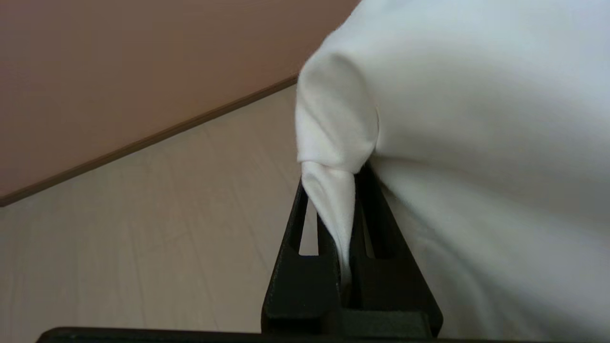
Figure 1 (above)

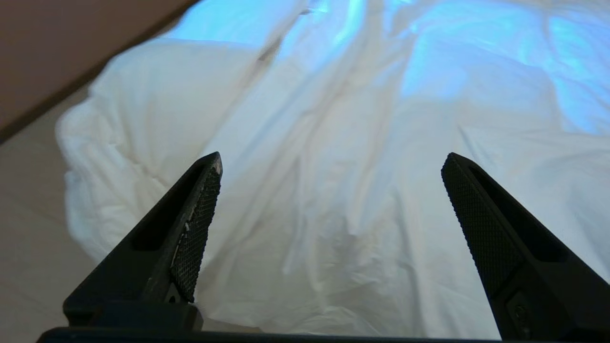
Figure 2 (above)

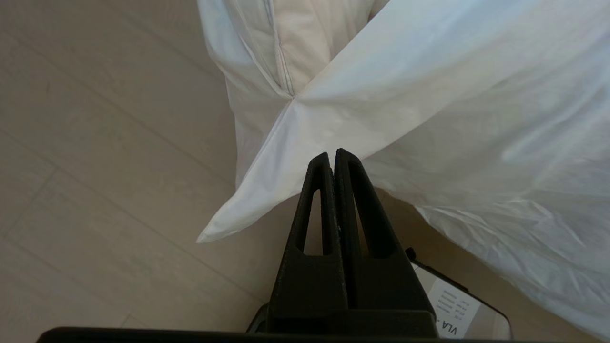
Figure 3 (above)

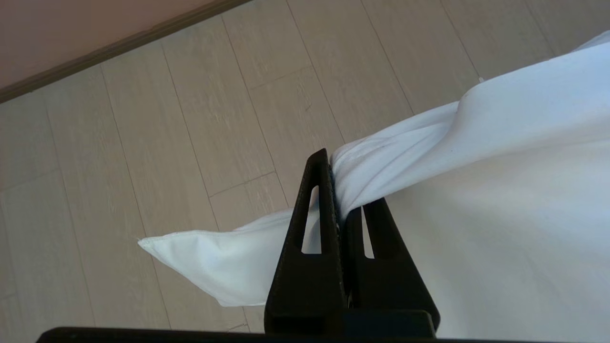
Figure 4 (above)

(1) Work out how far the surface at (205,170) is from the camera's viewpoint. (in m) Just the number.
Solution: 0.895
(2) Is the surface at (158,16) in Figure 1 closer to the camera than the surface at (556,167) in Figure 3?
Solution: No
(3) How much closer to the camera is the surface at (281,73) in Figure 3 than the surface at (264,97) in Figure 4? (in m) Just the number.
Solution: 0.678
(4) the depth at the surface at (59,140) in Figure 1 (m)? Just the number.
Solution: 1.166
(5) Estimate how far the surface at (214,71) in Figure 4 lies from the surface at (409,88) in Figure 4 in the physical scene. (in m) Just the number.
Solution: 0.580
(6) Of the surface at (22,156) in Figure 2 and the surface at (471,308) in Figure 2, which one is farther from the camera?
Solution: surface at (22,156) in Figure 2
